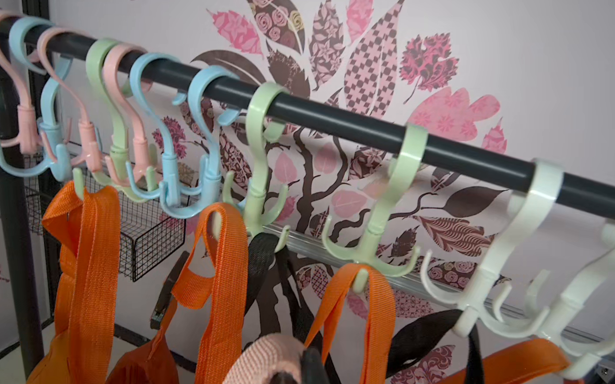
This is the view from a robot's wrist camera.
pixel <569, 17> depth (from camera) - 42.3 cm.
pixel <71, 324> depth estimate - 23.9 cm.
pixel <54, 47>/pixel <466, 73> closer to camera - Pixel <54, 47>.
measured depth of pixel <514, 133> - 47.7 cm.
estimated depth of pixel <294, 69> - 52.5 cm.
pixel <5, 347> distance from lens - 70.1 cm.
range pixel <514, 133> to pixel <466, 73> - 11.7 cm.
